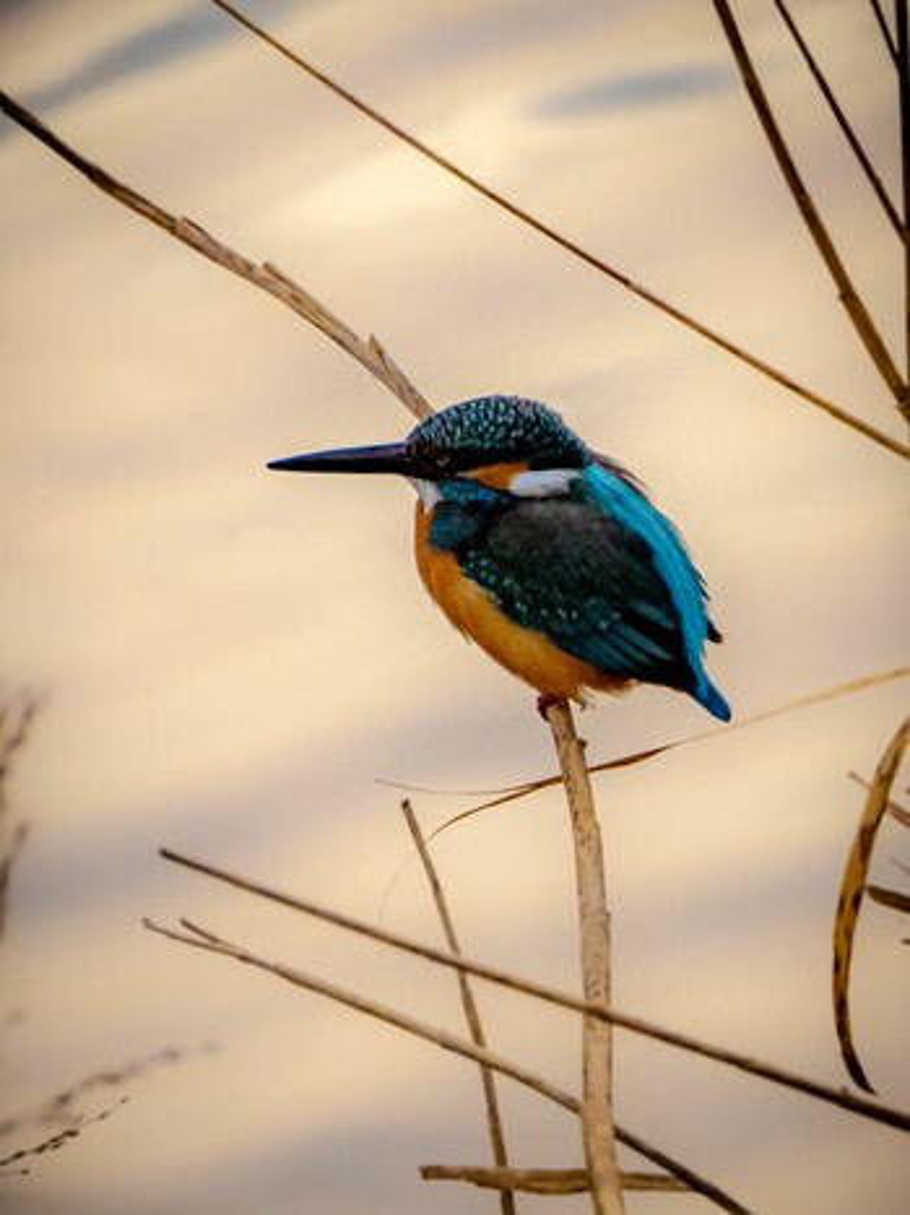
viewer distance to the bird: 69 cm
estimated width of the bird: 7 cm
